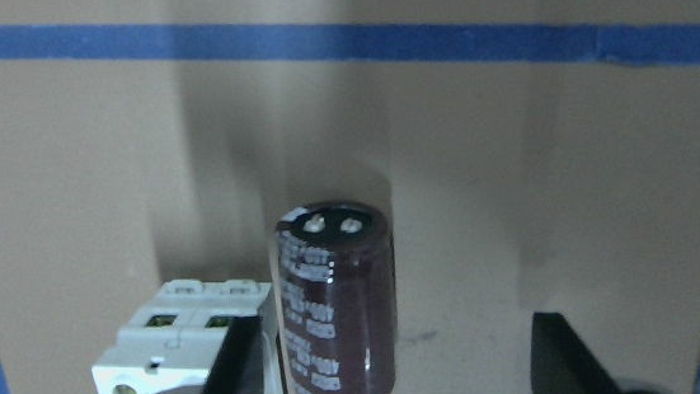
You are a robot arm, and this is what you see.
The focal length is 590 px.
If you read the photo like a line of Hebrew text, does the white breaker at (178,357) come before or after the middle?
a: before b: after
b
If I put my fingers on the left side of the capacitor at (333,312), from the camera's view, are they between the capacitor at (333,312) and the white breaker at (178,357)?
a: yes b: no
a
